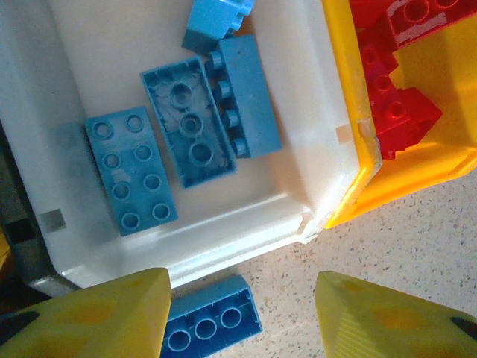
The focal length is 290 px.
The sideways correction needed to align the end effector with the white bin at (x=298, y=216) is 0.029 m to the right.
The sideways correction needed to align the end effector with the loose blue brick at (x=212, y=321) is 0.017 m to the left.
The sideways correction needed to align the end effector with the yellow-orange bin at (x=346, y=97) is 0.042 m to the right.
The up/down move of the end effector in its own frame that lines it up with the loose blue brick at (x=212, y=321) is 0.078 m down.
Measured in the wrist cam image, the yellow-orange bin at (x=346, y=97)'s vertical distance from the end effector's aim line is 0.049 m up.
